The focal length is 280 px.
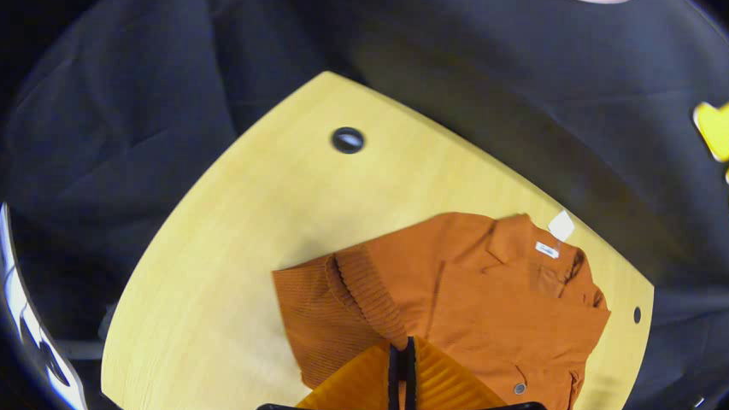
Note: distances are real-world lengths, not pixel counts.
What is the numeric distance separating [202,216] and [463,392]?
1.146 feet

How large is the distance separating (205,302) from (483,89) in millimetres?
463

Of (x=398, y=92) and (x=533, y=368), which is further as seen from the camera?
(x=398, y=92)

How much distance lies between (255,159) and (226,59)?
0.967ft

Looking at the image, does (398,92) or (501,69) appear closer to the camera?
(501,69)

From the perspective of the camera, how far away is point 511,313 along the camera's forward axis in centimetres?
31.5

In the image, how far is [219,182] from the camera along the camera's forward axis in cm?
33.8

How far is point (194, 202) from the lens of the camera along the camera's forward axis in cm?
31.7

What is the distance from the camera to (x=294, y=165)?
1.219 ft

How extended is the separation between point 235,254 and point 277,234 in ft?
0.197

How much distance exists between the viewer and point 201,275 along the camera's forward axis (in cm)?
27.7

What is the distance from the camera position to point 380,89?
43.9cm

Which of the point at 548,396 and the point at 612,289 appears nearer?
the point at 548,396

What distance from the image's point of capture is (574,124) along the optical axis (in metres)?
0.266

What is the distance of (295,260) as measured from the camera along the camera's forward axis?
310mm

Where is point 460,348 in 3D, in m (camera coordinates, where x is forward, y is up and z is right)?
(0.286, -0.205, 0.117)

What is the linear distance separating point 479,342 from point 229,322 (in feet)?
1.032

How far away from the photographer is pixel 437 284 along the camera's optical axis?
1.061 ft

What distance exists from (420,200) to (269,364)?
1.027ft

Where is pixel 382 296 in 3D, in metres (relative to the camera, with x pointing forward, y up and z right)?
(0.141, -0.056, 0.009)

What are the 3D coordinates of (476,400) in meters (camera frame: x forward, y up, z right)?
(0.067, -0.078, 0.037)
